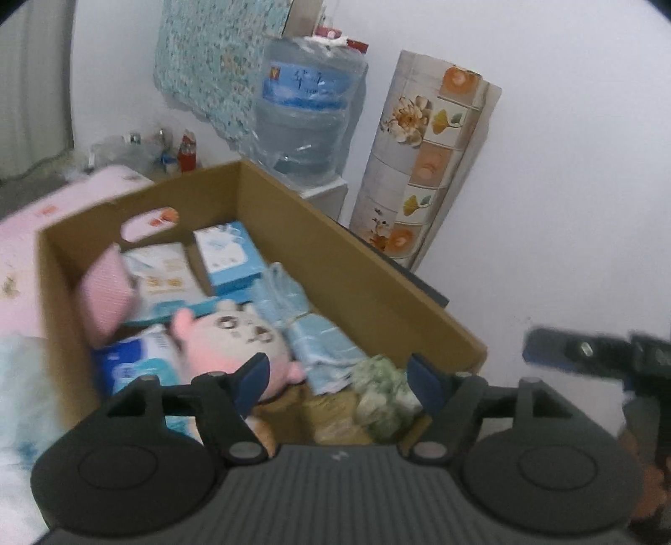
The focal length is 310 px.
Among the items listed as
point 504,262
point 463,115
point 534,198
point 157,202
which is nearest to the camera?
point 157,202

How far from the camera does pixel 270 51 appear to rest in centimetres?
58.8

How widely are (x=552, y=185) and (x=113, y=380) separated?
768mm

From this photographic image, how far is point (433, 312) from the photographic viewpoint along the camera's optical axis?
0.258 m

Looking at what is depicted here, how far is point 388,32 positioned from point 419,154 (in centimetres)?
37.2

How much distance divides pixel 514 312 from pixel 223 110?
131.9 centimetres

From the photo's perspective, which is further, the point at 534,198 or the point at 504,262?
the point at 504,262

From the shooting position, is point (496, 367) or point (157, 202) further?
point (496, 367)

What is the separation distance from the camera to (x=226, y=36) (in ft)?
3.039

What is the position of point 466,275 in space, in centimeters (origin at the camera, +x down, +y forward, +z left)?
(-2.0, 75.2, -31.9)

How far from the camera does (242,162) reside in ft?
1.242

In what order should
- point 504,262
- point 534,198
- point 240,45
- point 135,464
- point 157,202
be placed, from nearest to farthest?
point 135,464 < point 157,202 < point 534,198 < point 504,262 < point 240,45

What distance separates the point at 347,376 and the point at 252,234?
243 millimetres

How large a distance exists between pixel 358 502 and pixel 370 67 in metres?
0.860

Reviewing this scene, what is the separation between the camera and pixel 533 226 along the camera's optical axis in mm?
590

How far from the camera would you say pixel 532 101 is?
47.0 centimetres

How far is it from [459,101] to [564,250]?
0.388 m

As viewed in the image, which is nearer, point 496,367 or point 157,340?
point 157,340

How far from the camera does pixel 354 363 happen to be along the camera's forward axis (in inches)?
11.32

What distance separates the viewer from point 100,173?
50.8cm

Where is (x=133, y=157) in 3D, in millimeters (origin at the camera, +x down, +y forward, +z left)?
(-684, 1334, 1127)

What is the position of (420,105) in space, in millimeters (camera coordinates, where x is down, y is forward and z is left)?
(-336, 512, -151)

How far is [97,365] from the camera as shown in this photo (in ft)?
0.704
